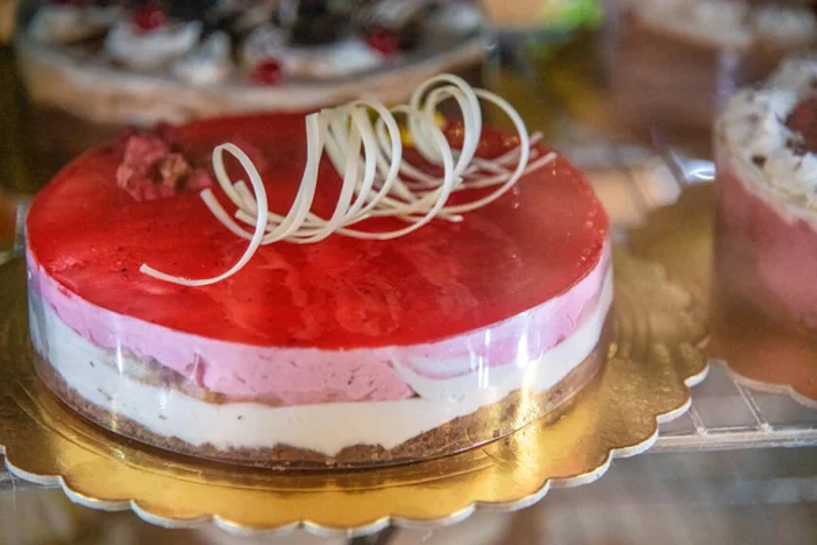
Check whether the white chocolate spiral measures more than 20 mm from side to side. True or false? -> true
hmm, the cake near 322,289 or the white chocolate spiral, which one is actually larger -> The cake comes out bigger.
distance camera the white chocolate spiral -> The white chocolate spiral sits about 648 mm away.
